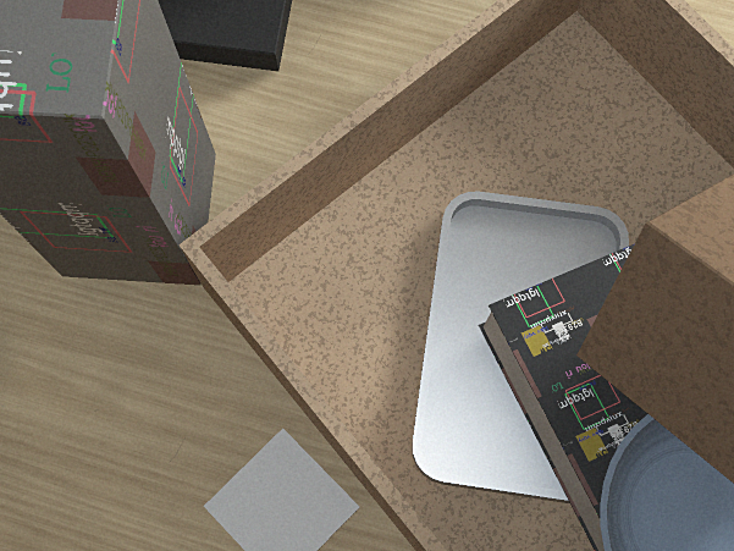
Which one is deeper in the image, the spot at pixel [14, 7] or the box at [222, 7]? box at [222, 7]
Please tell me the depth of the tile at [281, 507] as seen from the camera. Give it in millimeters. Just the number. 548
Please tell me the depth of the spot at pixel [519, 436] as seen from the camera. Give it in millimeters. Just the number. 557
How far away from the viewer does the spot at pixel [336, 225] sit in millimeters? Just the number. 591
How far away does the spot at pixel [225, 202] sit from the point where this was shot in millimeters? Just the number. 599
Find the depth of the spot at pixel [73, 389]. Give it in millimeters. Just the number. 572
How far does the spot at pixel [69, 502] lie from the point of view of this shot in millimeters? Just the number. 557
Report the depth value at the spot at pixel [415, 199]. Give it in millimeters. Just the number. 594
